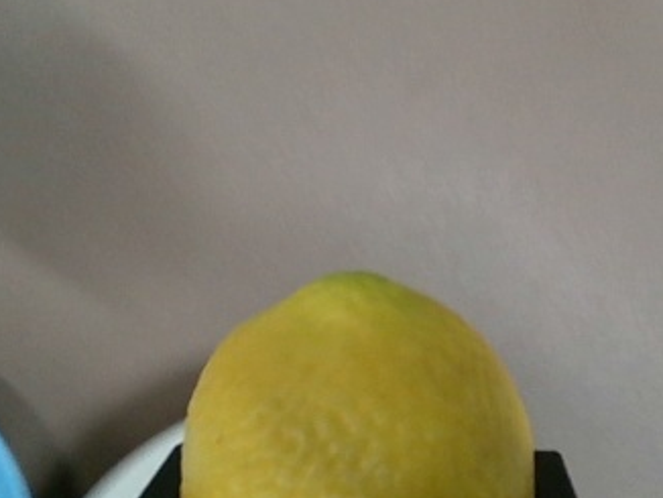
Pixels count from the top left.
From the lens, pixel 531,314 is about 34.8 centimeters away.
The lemon near 358,482 lies at a distance from pixel 72,269 of about 20.7 centimeters.
Measured in 3D, the distance from pixel 350,494 to pixel 167,438 is 20.6 centimeters.
From where the picture was taken, the lemon near 358,482 is about 12.4 centimeters away.
Pixel 377,179 appears at a camera distance of 31.8 centimeters.
